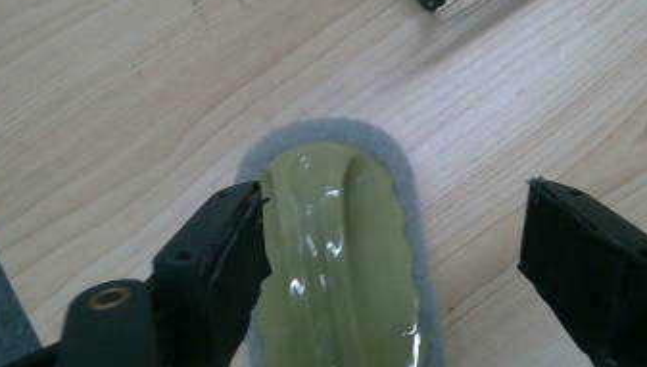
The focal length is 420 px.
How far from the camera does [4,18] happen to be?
23.4 centimetres

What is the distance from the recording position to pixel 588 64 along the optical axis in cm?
18.7

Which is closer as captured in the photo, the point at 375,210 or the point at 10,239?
the point at 375,210

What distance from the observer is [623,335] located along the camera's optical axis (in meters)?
0.069

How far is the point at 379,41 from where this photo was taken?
0.668 ft

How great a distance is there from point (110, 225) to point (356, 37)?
0.494 feet

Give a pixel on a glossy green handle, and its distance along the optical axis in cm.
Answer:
[344,279], 14.1 cm

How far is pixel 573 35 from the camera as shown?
190 mm

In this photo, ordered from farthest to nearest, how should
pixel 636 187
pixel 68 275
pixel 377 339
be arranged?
pixel 68 275 → pixel 636 187 → pixel 377 339

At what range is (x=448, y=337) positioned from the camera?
0.585 ft

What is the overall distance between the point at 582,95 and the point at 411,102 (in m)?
0.079

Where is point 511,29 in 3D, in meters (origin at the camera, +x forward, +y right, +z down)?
(0.195, 0.091, -0.074)

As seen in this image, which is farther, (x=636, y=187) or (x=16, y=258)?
(x=16, y=258)

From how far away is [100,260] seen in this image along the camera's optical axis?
20.6 centimetres

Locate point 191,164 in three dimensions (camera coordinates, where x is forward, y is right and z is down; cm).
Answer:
(20.7, -6.4, -0.9)

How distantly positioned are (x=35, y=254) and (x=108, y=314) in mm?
181

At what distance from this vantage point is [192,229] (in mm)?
81

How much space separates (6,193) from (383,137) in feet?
0.621
